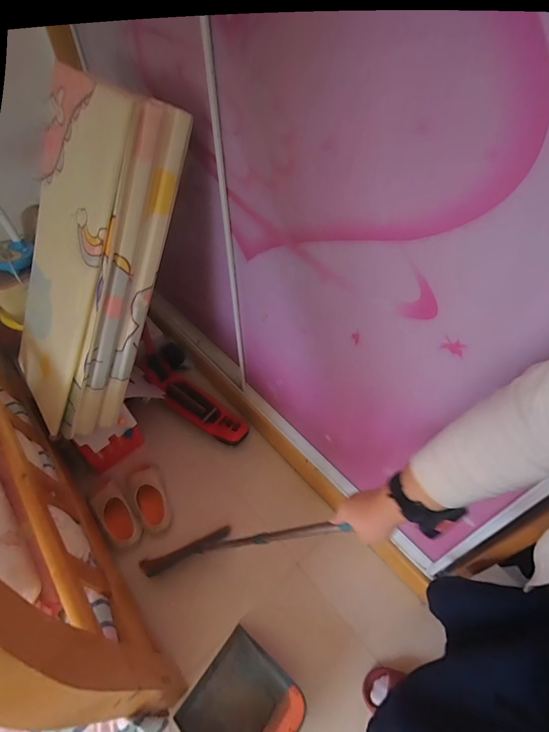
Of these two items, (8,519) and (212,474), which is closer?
(8,519)

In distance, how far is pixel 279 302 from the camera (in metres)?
0.95

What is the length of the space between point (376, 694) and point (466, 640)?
46.1 cm

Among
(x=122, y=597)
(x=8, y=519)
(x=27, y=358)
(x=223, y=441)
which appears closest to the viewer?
(x=8, y=519)

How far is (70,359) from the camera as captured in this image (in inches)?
38.91

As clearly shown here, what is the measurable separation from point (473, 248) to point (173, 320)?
5.011 ft

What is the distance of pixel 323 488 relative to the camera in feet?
4.02

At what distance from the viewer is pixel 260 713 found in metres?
0.89

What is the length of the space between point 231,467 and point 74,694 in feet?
3.03

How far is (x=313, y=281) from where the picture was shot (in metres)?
0.79

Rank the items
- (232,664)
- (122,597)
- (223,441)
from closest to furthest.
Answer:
(122,597), (232,664), (223,441)

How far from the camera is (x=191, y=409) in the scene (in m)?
1.49

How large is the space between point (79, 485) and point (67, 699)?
0.91 m

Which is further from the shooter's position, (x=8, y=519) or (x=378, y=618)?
(x=378, y=618)

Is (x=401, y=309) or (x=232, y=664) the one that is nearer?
(x=401, y=309)

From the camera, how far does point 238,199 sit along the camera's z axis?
855mm

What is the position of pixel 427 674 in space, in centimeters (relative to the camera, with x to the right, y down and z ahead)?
(27.5, 55.3, 64.5)

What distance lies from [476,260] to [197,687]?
1.18 meters

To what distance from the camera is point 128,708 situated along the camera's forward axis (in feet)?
2.11

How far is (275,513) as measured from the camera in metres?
1.25

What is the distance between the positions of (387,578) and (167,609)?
0.67 m

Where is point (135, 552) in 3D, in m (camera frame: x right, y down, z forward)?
(-0.434, 0.584, 1.125)

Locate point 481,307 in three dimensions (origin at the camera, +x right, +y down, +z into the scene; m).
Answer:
(0.281, -0.080, 0.488)
